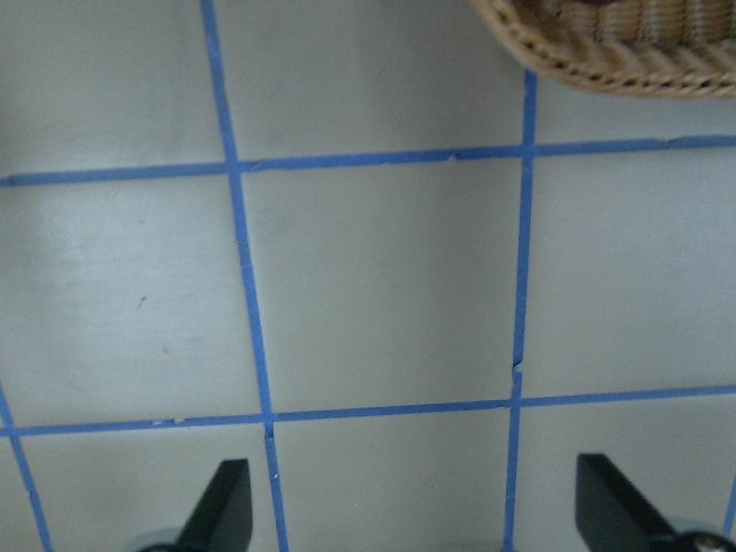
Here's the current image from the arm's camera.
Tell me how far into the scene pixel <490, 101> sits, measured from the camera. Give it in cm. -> Roughly 41.5 cm.
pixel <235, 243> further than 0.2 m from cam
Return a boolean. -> True
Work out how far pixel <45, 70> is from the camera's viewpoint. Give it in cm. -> Around 39.8 cm.
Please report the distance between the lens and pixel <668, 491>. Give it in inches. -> The depth is 21.9 in.
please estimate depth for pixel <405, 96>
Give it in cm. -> Maybe 41.2 cm.
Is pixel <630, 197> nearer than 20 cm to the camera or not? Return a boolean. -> False
